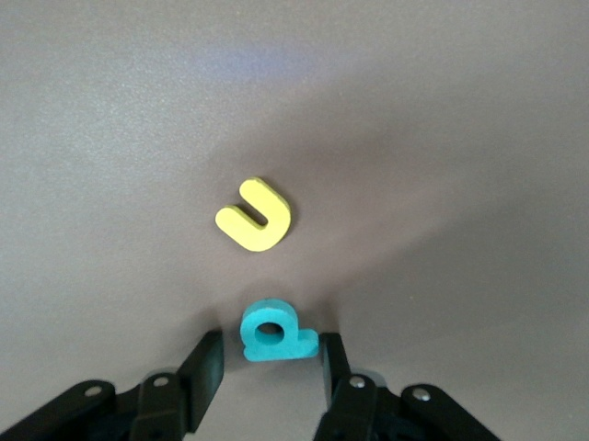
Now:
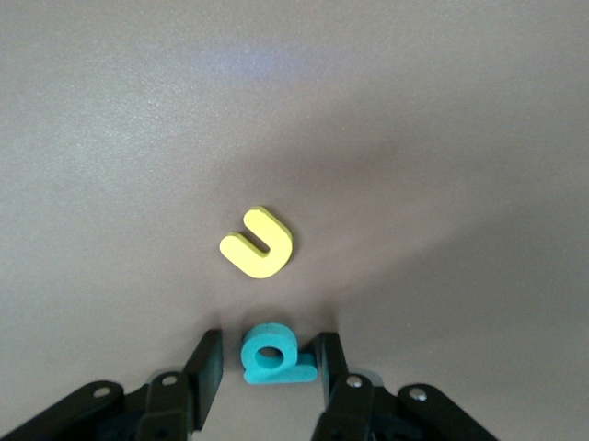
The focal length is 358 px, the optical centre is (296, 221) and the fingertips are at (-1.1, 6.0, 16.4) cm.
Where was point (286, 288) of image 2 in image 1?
[285, 262]
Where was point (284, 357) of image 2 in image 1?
[285, 333]
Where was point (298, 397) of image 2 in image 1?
[300, 374]
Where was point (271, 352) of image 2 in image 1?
[271, 328]
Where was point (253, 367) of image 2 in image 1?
[253, 343]
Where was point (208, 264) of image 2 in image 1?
[204, 239]
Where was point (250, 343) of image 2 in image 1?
[250, 319]
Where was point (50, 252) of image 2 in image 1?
[39, 230]
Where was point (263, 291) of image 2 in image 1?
[262, 266]
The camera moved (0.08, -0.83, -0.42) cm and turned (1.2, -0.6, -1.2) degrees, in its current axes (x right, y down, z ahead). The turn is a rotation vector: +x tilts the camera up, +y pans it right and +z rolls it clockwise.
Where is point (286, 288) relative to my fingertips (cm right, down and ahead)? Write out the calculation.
In image 1: (285, 262)
Lens distortion: small
Without the rotation = (285, 262) rotated by (-1.2, 0.6, 1.2) degrees = (288, 269)
Disparity in y = 269 - 288 = -19 px
Pixels from centre = 269 - 221 = 48 px
Depth = (focal length * move down - pixels from centre * move ahead) / disparity = (358 * (-0.83) - 48 * (-0.42)) / (-19) = (-297.14 - (-20.16)) / (-19) = -276.98 / (-19) = 14.6 cm
Right of the camera = (x - centre x) * depth / focal length = (286 - 296) * 14.6 / 358 = -0.4 cm
Down from the camera = (y - centre y) * depth / focal length = (288 - 221) * 14.6 / 358 = 2.7 cm
Offset = (right, down, depth) - fingertips = (-0.4, 2.7, 14.6) - (-1.1, 6.0, 16.4) = (0.7, -3.3, -1.8) cm
If I closed now, would that point be between the fingertips? no
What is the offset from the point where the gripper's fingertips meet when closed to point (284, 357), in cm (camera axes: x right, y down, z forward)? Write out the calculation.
In image 1: (285, 333)
Lens distortion: small
Without the rotation = (285, 333) rotated by (-1.2, 0.6, 1.2) degrees = (286, 341)
Disparity in y = 341 - 357 = -16 px
Pixels from centre = 341 - 221 = 120 px
Depth = (focal length * move down - pixels from centre * move ahead) / disparity = (358 * (-0.83) - 120 * (-0.42)) / (-16) = (-297.14 - (-50.4)) / (-16) = -246.74 / (-16) = 15.4 cm
Right of the camera = (x - centre x) * depth / focal length = (284 - 296) * 15.4 / 358 = -0.5 cm
Down from the camera = (y - centre y) * depth / focal length = (357 - 221) * 15.4 / 358 = 5.9 cm
Offset = (right, down, depth) - fingertips = (-0.5, 5.9, 15.4) - (-1.1, 6.0, 16.4) = (0.6, -0.1, -1.0) cm
If I closed now, would that point be between the fingertips? yes
